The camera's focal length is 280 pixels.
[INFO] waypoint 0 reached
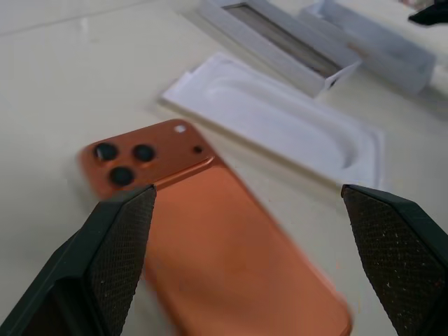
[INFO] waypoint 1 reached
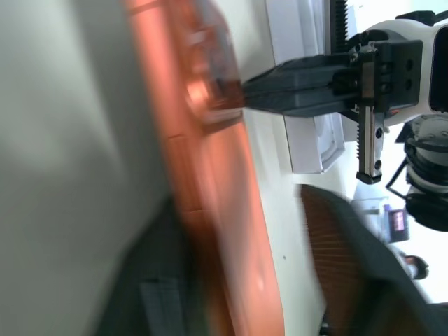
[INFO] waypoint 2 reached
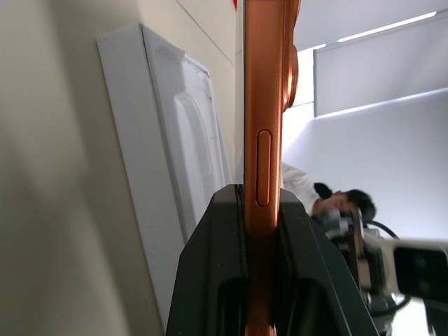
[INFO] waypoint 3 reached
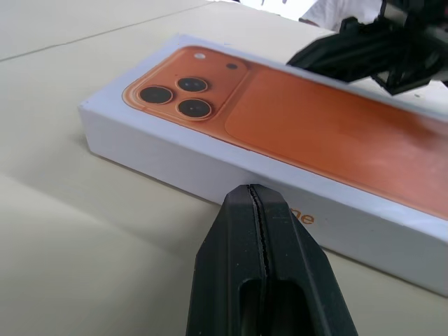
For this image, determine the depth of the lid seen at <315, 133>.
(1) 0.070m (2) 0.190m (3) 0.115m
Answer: 3
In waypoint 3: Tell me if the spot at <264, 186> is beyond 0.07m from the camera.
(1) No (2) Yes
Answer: 2
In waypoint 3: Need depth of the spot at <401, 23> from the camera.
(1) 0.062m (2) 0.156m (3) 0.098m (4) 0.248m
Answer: 2
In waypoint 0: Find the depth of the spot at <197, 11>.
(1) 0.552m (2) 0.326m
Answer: 2
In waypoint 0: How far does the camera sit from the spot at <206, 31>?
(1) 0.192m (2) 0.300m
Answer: 2
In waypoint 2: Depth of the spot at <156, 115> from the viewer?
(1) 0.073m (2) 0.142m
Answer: 2
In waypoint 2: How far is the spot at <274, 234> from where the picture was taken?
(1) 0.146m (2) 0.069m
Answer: 2
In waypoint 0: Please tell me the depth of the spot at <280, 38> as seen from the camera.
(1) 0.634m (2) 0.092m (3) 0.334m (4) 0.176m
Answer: 3
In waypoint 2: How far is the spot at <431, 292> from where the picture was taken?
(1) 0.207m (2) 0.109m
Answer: 1
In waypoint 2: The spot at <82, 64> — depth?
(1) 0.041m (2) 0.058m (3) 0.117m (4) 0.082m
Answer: 3
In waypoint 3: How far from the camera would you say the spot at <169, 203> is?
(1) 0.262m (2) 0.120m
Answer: 2
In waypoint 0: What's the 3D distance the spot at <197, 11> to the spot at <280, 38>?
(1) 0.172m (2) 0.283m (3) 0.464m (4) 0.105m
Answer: 4
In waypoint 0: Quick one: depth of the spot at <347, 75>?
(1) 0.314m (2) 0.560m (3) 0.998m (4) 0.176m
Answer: 1
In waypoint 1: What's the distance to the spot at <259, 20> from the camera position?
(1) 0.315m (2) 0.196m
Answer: 2
